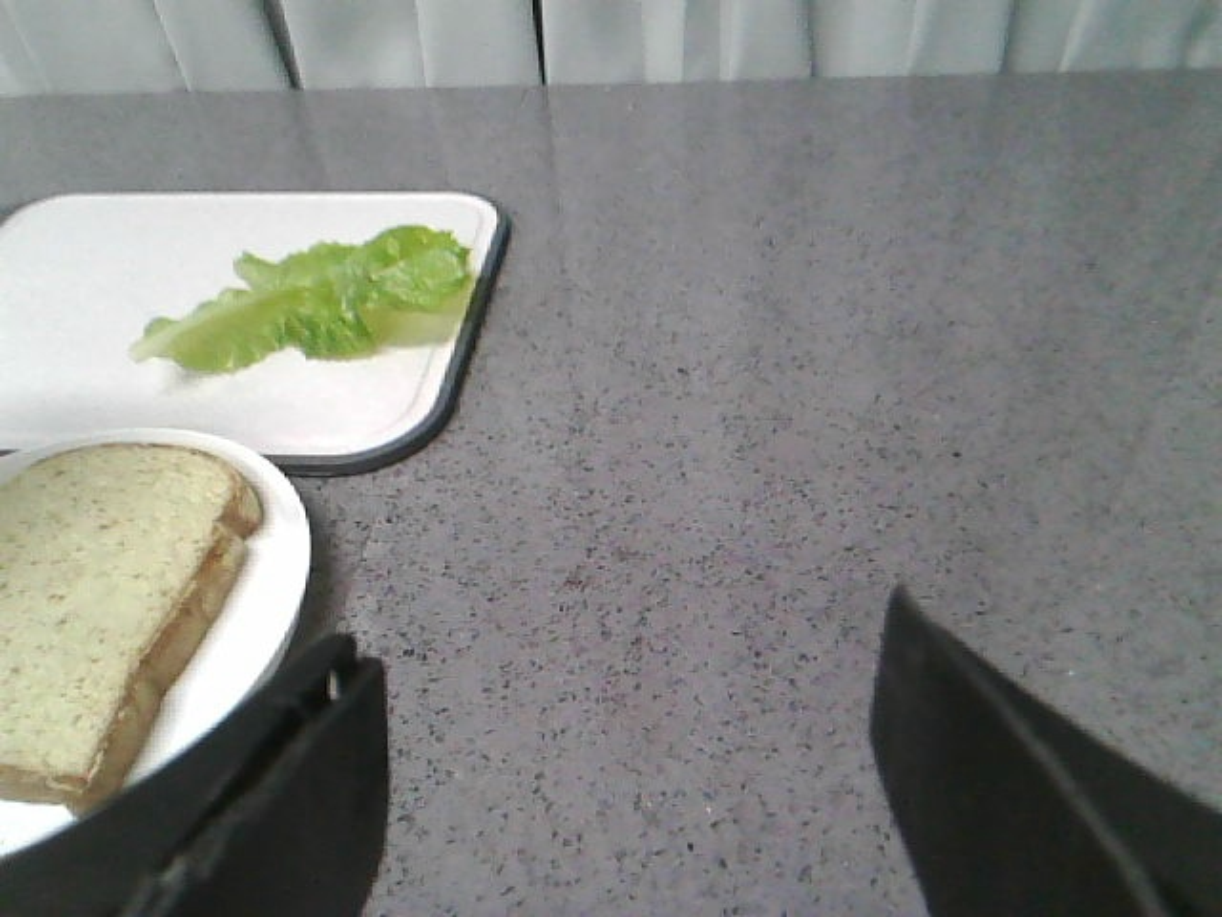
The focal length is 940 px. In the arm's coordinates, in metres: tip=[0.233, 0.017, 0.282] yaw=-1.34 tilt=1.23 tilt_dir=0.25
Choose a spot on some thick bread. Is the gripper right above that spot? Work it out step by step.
Thick bread: at (121, 533)
Going straight down, the gripper lands: below the image
Error right in the image ≈ -0.191 m
Error up in the image ≈ 0.174 m
Image right, in the arm's axes = (cos(yaw), sin(yaw)) = (cos(-1.34), sin(-1.34)) = (0.229, -0.973)
Image up, in the arm's axes = (-sin(yaw), cos(yaw)) = (0.973, 0.229)
Move = error right × image right + error up × image up = -0.191 × (0.229, -0.973) + 0.174 × (0.973, 0.229) = (0.126, 0.226) m
New position = tip + move = (0.233, 0.017) + (0.126, 0.226) = (0.359, 0.243) m
Distance to move = √(0.126² + 0.226²) = 0.259 m
Lined up (within 0.02 m)? 0.259 ≥ 0.02, so no
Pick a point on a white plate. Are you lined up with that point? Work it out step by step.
White plate: at (243, 644)
Going straight down, the gripper lands: below the image
Error right in the image ≈ -0.142 m
Error up in the image ≈ 0.136 m
Image right, in the arm's axes = (cos(yaw), sin(yaw)) = (cos(-1.34), sin(-1.34)) = (0.229, -0.973)
Image up, in the arm's axes = (-sin(yaw), cos(yaw)) = (0.973, 0.229)
Move = error right × image right + error up × image up = -0.142 × (0.229, -0.973) + 0.136 × (0.973, 0.229) = (0.100, 0.169) m
New position = tip + move = (0.233, 0.017) + (0.100, 0.169) = (0.333, 0.186) m
Distance to move = √(0.100² + 0.169²) = 0.196 m
Lined up (within 0.02 m)? 0.196 ≥ 0.02, so no
